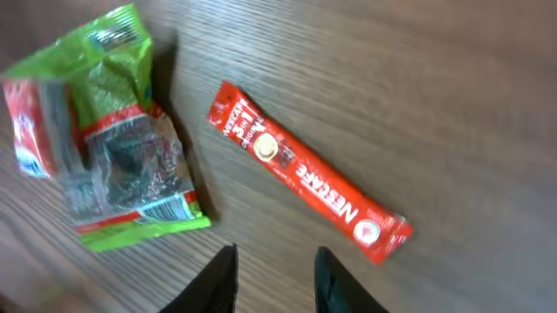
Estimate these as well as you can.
Input: Is the horizontal gap from the printed barcode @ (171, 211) to the right edge bigger than half the image width?
A: no
B: yes
Output: B
Input: In the camera's view, would moving the gripper a little to the right bring it sideways nearer to the green snack packet @ (128, 189)?
A: no
B: yes
Output: A
